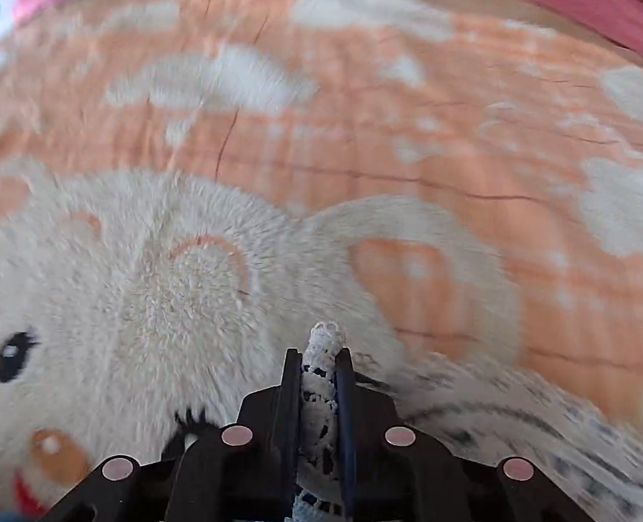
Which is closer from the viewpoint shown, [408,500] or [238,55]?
[408,500]

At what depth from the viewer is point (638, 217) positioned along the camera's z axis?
173 mm

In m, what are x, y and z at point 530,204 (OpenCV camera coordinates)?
(0.109, -0.030, 0.179)

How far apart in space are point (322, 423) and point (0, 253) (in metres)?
0.228

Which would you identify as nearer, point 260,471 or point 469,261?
point 260,471

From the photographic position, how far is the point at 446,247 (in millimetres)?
168

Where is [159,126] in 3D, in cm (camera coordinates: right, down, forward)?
(-10.7, -9.0, 22.9)

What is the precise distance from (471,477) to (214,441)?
5.4 cm

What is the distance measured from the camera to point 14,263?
7.00 inches

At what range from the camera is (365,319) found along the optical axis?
15.3cm

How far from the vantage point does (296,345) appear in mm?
149

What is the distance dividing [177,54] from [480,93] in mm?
250

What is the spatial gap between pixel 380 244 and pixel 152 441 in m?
0.129

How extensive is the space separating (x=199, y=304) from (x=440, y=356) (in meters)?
0.103

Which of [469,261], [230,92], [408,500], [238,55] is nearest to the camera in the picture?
[408,500]

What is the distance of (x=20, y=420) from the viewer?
130 millimetres

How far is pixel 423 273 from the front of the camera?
16.2 cm

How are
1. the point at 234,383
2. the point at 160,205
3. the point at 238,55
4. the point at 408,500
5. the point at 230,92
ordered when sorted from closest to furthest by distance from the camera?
the point at 408,500 → the point at 234,383 → the point at 160,205 → the point at 230,92 → the point at 238,55

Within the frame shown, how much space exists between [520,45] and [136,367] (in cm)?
36.9

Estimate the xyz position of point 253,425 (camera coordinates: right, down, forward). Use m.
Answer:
(-0.015, 0.037, 0.080)

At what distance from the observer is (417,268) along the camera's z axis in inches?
6.42

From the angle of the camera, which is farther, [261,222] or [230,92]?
[230,92]

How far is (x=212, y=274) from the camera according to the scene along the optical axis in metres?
0.169
